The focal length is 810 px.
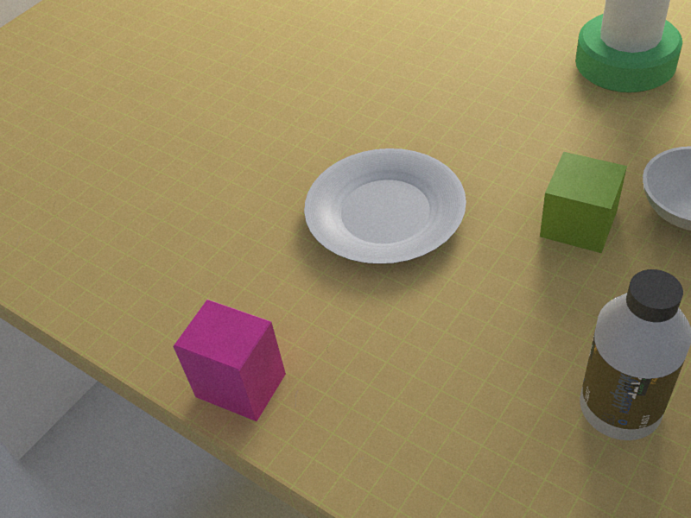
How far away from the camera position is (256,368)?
56.6 cm

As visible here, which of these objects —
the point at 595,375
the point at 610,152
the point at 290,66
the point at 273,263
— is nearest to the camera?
the point at 595,375

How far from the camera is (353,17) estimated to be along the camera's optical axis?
0.930 meters

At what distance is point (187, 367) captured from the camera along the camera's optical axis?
0.578 metres

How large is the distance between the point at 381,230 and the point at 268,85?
0.821 feet

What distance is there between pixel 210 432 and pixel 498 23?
1.829ft

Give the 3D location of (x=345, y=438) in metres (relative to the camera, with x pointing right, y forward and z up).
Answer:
(0.000, 0.579, -0.127)

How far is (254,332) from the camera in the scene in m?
0.562

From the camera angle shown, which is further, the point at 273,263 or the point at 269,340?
the point at 273,263

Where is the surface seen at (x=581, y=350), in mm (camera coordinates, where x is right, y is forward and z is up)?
(176, 608, -68)

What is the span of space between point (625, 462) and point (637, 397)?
0.058 metres

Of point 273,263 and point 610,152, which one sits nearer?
point 273,263

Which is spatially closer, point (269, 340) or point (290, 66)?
point (269, 340)

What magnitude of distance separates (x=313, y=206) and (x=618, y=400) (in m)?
0.312

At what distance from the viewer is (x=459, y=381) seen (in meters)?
0.600

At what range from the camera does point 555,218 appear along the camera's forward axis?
2.172ft

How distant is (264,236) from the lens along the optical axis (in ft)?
2.349

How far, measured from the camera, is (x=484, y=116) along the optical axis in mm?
794

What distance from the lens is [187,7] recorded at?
0.979 meters

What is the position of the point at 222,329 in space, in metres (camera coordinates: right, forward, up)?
(-0.086, 0.567, -0.049)

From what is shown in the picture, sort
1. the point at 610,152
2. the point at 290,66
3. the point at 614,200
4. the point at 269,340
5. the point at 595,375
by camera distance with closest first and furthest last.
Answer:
the point at 595,375, the point at 269,340, the point at 614,200, the point at 610,152, the point at 290,66

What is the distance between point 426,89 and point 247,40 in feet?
0.741

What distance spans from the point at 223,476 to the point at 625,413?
851 mm
